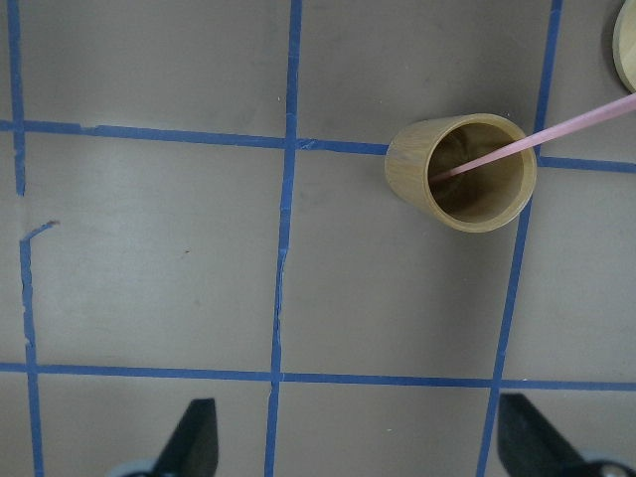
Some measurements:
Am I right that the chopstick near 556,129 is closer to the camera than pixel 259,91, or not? yes
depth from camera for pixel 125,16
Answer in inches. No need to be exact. about 16 inches
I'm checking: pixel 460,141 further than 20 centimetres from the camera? yes
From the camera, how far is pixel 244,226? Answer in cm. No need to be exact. about 45 centimetres
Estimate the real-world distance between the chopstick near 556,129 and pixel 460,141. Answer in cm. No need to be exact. about 14 centimetres
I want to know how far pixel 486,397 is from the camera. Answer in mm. about 503 millimetres
